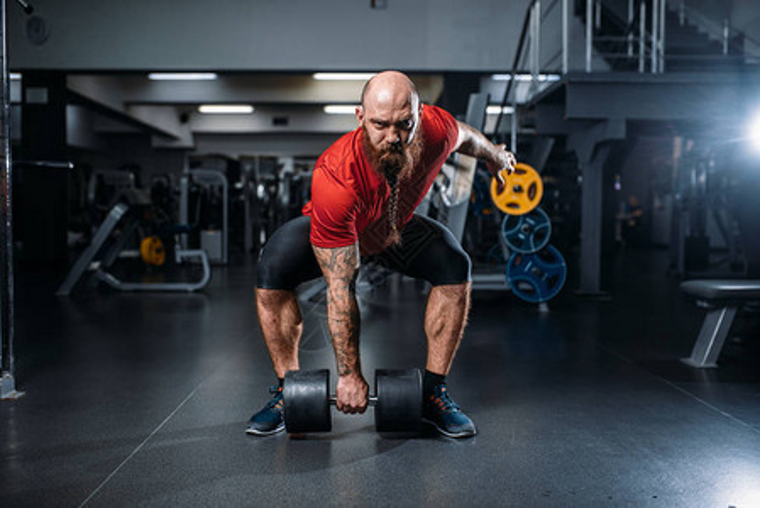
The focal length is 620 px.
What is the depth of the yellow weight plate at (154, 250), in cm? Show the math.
Edge pixels: (152, 235), (152, 265)
Physical size ≈ 26.1 cm
Size in the image = 265 - 235 = 30 px
Depth = focal length × physical size / size in the image = 620 × 26.1 / 30 = 539.4 cm
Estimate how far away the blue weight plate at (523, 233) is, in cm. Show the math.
Edge pixels: (500, 230), (552, 230)
Physical size ≈ 29.0 cm
Size in the image = 552 - 500 = 52 px
Depth = focal length × physical size / size in the image = 620 × 29.0 / 52 = 345.8 cm
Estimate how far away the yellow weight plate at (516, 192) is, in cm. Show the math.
Edge pixels: (489, 189), (543, 189)
Physical size ≈ 28.9 cm
Size in the image = 543 - 489 = 54 px
Depth = focal length × physical size / size in the image = 620 × 28.9 / 54 = 331.8 cm
